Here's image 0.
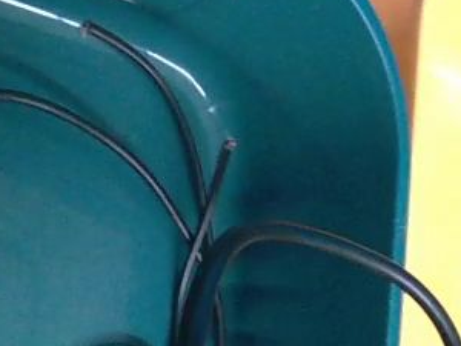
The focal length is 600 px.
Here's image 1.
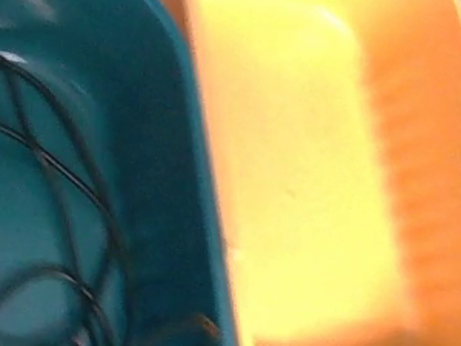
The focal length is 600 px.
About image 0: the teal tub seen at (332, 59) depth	17.0 cm
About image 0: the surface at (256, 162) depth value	20.0 cm
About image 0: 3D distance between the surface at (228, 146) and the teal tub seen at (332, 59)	4.9 cm
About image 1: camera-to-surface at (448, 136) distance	31.8 cm
